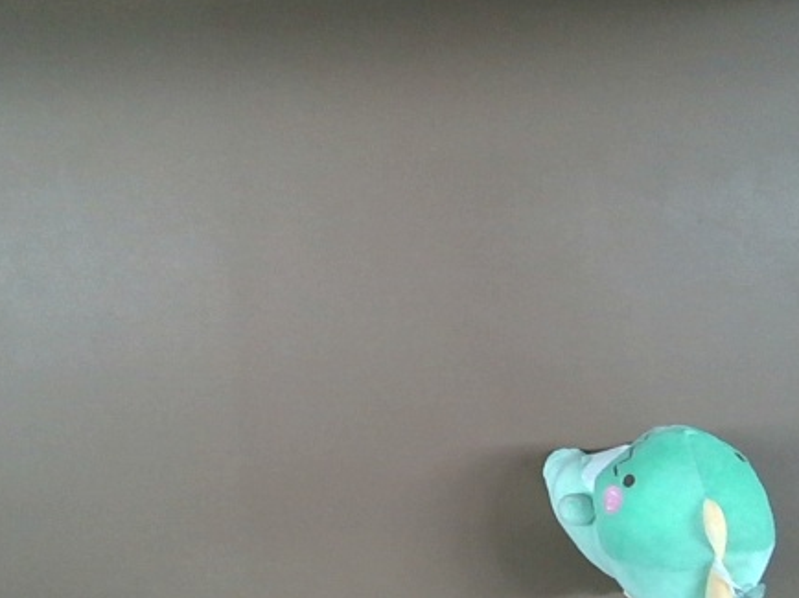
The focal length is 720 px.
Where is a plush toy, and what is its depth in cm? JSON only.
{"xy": [669, 512], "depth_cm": 41.7}
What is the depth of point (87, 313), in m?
0.591
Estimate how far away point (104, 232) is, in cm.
58.6
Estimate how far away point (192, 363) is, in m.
0.592
